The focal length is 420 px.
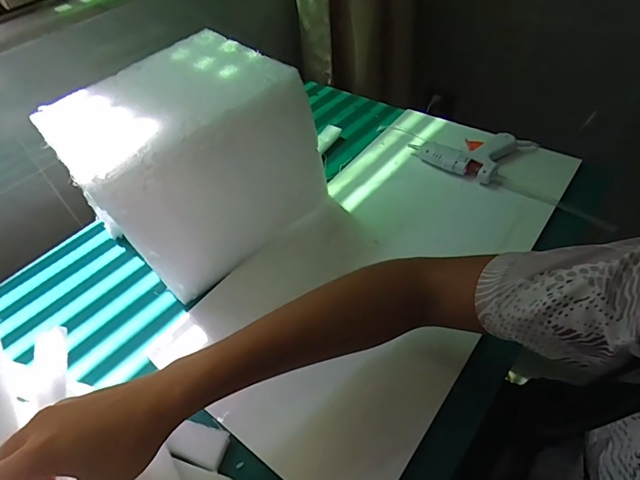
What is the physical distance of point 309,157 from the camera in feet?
1.740

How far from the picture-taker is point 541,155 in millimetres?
639

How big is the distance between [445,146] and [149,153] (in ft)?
1.442

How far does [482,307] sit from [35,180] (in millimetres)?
693

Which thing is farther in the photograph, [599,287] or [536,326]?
[536,326]

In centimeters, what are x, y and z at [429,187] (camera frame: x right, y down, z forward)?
(16.1, -7.7, 61.8)

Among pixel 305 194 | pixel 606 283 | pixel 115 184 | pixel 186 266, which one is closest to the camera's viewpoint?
pixel 606 283

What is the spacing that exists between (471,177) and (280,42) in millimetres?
786

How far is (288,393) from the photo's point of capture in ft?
1.465

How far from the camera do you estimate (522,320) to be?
300 millimetres

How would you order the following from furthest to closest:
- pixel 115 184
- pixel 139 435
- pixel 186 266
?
1. pixel 186 266
2. pixel 115 184
3. pixel 139 435

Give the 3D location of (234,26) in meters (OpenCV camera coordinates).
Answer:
(-0.242, -0.607, 1.196)

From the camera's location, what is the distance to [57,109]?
0.479 meters

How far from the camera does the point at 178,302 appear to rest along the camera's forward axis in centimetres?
52.4

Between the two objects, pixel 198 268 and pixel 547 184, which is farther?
pixel 547 184

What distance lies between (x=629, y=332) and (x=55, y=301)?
0.620 meters

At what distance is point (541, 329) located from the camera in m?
0.295

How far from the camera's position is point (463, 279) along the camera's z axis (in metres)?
0.352

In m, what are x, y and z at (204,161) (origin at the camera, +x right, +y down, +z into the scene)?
(-0.121, -0.082, 0.438)

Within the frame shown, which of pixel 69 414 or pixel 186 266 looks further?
pixel 186 266

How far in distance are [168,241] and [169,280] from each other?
0.056 m

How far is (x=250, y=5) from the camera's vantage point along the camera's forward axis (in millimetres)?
1099

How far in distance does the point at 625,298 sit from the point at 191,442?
1.250 feet
